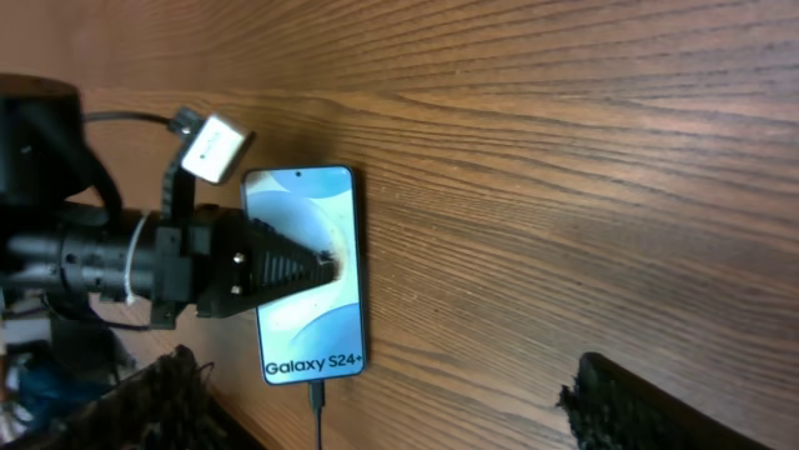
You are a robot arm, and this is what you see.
Input: am I lined up on the phone located at (297, 199) to within 5 centimeters
Output: no
Input: remaining end effector advance to the phone located at (297, 199)? Tell me briefly.
Output: 18.6 centimeters.
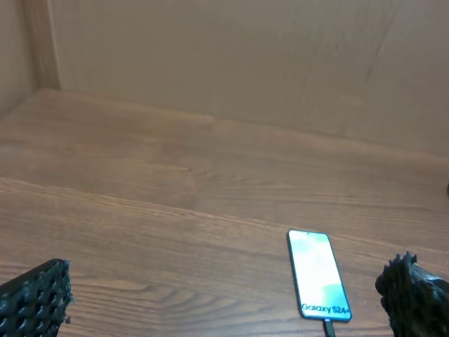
Input: remaining end effector advance to the phone located at (323, 300)? Tell me briefly.
Output: 24.7 centimeters.
